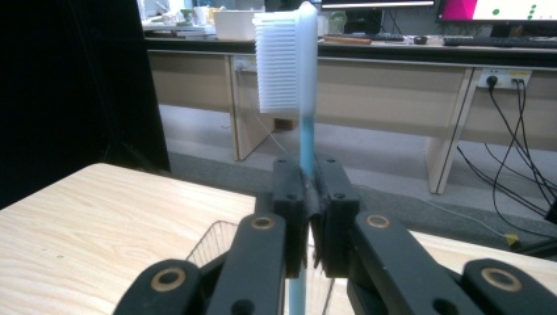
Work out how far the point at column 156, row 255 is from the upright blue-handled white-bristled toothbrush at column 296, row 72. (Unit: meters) 0.357 meters
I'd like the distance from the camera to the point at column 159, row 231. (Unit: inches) 16.0 inches
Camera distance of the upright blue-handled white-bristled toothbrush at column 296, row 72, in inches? 3.4 inches
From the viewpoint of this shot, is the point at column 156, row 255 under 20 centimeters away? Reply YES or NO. NO
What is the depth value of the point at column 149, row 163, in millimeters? 1525 millimeters
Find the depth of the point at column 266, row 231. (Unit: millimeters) 67 millimeters
